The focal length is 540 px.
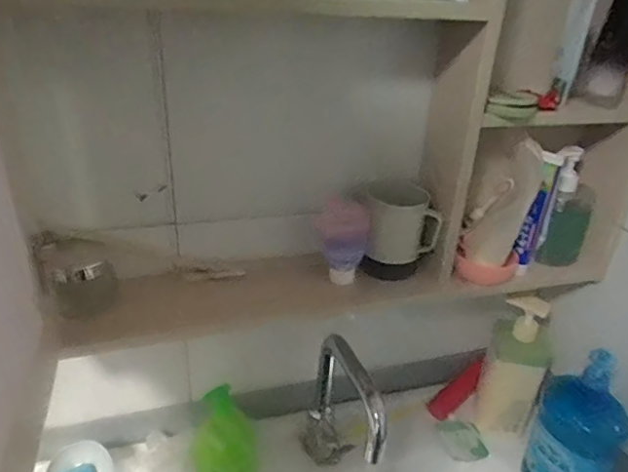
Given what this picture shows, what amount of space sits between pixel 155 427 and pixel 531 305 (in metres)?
0.584

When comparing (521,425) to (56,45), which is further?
(521,425)

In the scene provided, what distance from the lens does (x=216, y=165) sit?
2.427 feet

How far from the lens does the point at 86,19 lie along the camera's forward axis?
562 millimetres

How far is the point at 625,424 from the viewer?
669 mm

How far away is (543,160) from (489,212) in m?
0.091

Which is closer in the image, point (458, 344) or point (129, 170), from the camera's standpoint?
point (129, 170)

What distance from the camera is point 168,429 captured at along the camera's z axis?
2.726 ft

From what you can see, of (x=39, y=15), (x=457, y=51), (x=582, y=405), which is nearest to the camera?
(x=39, y=15)

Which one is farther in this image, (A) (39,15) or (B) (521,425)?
(B) (521,425)

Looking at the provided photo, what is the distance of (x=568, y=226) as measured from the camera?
74.0 centimetres

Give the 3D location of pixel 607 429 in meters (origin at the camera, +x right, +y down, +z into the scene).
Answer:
(0.372, 0.245, 0.670)

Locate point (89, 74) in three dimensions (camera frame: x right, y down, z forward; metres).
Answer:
(-0.235, -0.169, 0.583)

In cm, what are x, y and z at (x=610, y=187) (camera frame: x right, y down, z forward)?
(46.1, -7.5, 81.9)

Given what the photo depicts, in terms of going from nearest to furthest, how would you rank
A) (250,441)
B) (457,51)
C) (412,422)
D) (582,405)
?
(457,51), (582,405), (250,441), (412,422)

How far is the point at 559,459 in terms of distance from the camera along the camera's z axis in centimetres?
71.0

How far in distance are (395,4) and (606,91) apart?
314 millimetres

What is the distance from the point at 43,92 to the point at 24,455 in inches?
13.85

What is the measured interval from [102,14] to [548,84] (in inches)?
20.41

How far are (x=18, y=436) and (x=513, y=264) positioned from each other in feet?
1.897

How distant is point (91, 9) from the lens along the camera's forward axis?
1.838 ft

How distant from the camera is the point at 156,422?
32.31 inches

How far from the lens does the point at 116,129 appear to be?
23.90 inches
